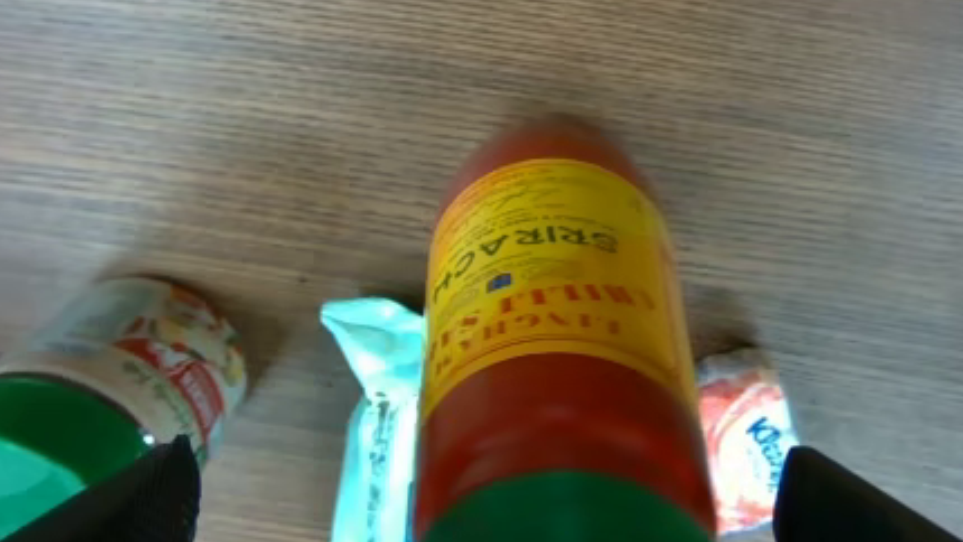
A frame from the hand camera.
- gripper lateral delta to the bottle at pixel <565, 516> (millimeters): right 10
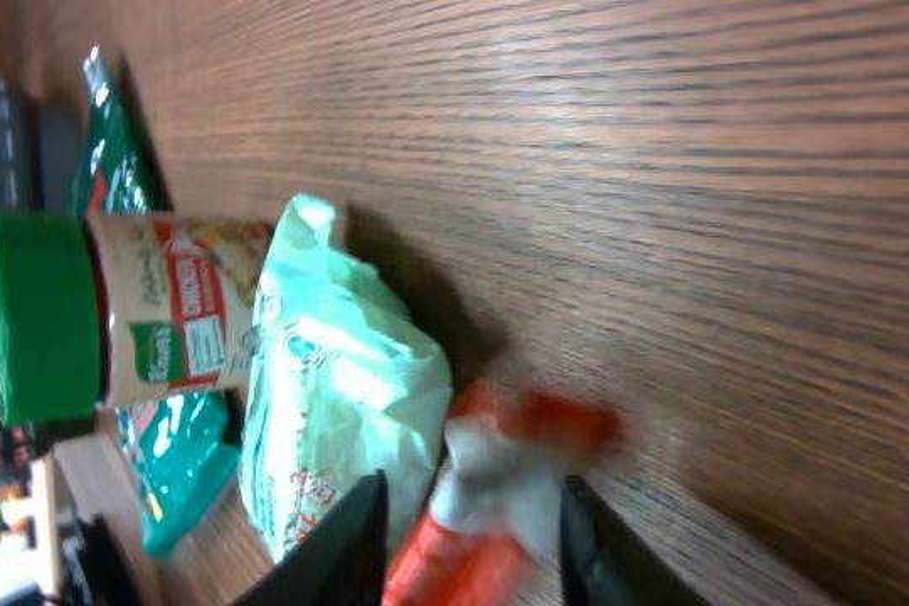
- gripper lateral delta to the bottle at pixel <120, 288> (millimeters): left 105
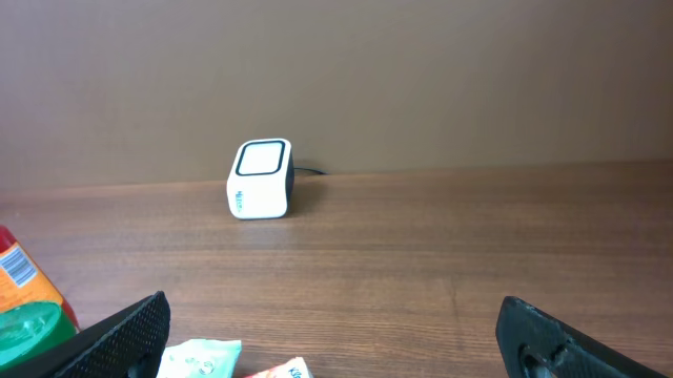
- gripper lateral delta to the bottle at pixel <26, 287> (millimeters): left 257
